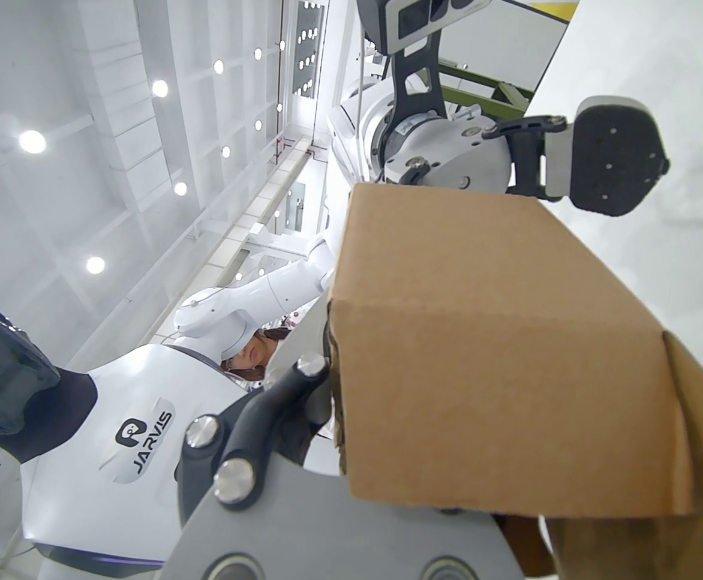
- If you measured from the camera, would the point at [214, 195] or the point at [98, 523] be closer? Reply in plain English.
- Going with the point at [98, 523].
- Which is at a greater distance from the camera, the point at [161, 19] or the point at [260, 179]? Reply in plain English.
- The point at [260, 179], I'd say.
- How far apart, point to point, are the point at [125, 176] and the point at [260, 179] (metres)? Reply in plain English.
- Roughly 3.24 metres.
